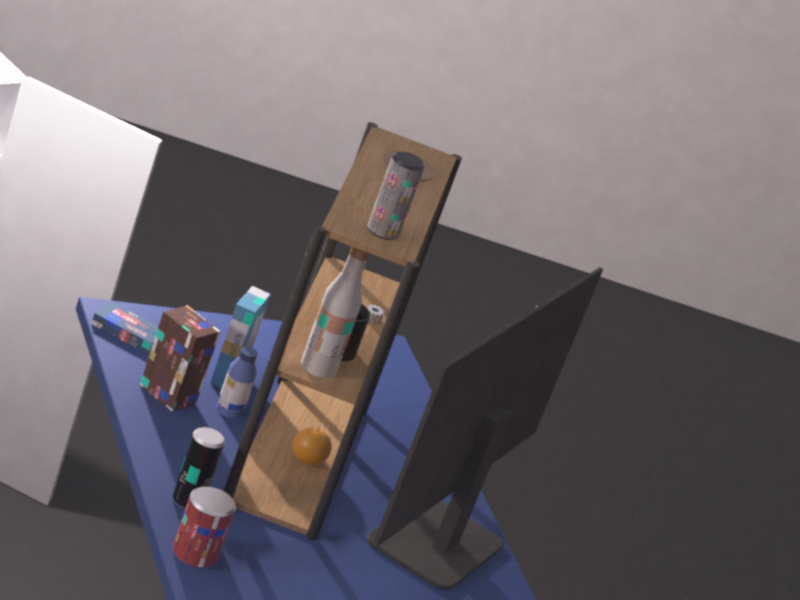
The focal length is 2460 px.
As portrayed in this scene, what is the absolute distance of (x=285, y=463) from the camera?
13.720 feet

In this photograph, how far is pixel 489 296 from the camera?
6.860m

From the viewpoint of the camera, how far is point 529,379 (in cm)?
410.5

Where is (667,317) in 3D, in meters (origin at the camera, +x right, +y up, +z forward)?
(0.772, -0.051, 7.101)

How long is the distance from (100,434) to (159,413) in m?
1.486

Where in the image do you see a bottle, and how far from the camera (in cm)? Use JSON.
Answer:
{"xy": [336, 318], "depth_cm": 388.2}

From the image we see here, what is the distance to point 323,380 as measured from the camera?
393.0 cm

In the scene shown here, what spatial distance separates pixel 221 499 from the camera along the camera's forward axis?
3.850m

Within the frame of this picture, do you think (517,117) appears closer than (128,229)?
No

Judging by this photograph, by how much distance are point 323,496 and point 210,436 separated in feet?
0.690

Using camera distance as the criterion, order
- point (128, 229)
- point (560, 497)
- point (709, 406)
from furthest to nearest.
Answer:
point (709, 406) > point (560, 497) > point (128, 229)

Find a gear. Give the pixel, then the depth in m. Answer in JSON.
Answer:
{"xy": [375, 314], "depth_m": 4.127}

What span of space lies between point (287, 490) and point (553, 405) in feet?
7.911

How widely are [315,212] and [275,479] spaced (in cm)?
288.2

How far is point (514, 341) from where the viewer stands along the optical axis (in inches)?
154.33

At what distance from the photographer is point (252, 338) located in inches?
170.98

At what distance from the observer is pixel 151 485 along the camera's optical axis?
4018 mm

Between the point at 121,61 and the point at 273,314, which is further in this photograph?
the point at 121,61

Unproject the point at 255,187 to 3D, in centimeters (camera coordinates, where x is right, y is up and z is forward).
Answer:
(-41.0, 31.9, 697.3)
